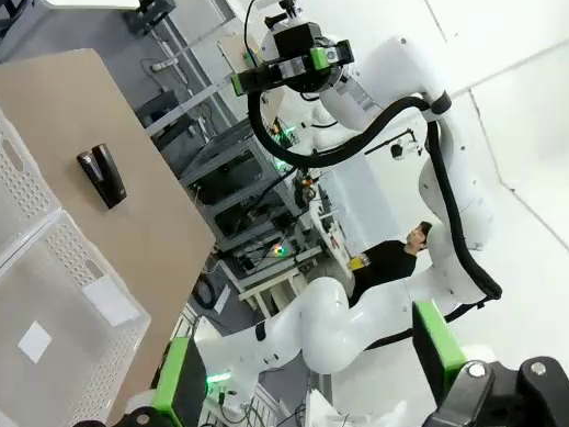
Q1. Compared to pixel (252, 334), how much farther from the lens is pixel (262, 228)?
A. 1.80 m
B. 0.84 m
A1. A

Q2. Camera-wise, pixel (330, 240) or pixel (552, 177), which is closer?
A. pixel (552, 177)
B. pixel (330, 240)
A2. B

Q3. Which of these two is further from the camera: pixel (1, 424), pixel (542, 141)?
A. pixel (1, 424)
B. pixel (542, 141)
A3. B

Q4. I'd like the distance from the camera to pixel (97, 138).
A. 0.72 m
B. 0.15 m
C. 1.56 m
D. 0.33 m
A4. A

Q5. Can you measure pixel (252, 334) to pixel (552, 177)?
A. 1.21 m
B. 3.59 m
C. 1.74 m
D. 2.50 m
A5. B

